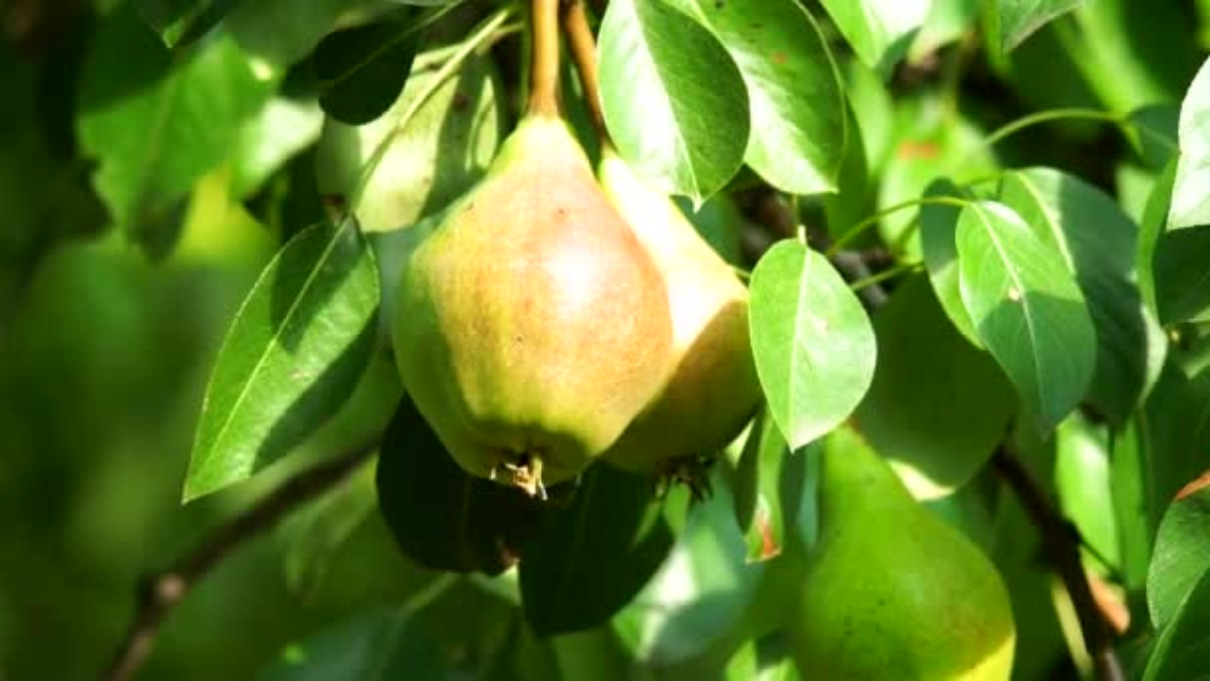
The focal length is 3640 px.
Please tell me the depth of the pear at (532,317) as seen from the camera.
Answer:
76.2cm.
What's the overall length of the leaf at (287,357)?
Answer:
7.3cm.
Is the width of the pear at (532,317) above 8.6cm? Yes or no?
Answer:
No.
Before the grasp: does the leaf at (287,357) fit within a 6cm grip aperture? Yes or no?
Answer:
Yes.
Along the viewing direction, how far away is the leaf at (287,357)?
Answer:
83.9cm.
